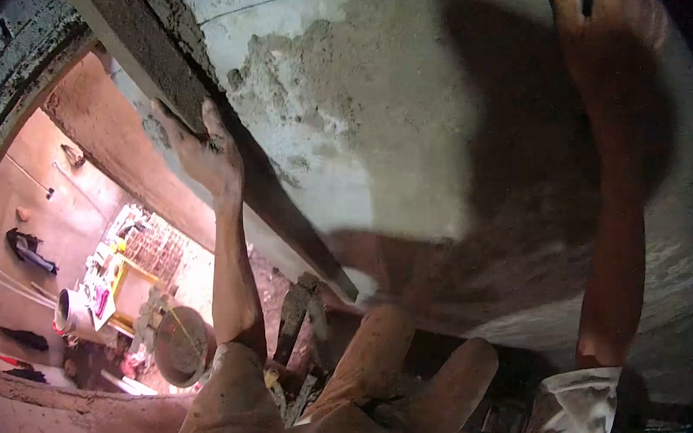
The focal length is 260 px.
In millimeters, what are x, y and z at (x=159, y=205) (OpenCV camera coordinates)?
(-1206, -96, 1398)

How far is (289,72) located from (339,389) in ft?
1.973

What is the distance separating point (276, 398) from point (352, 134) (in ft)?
2.595

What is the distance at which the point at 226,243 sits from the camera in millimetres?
321

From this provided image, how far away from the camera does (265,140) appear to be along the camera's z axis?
356 millimetres

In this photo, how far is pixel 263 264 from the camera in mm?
2407

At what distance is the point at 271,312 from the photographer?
91.09 inches

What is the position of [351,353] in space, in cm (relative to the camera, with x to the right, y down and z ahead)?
(1.5, 32.9, 57.5)

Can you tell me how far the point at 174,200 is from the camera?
147.8 centimetres

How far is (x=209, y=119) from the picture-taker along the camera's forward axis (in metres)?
0.281

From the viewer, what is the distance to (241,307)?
12.74 inches

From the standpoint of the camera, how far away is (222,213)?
12.50 inches

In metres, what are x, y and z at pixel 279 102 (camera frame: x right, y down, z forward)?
(-0.079, -0.140, 0.295)

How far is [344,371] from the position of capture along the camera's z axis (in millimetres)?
540
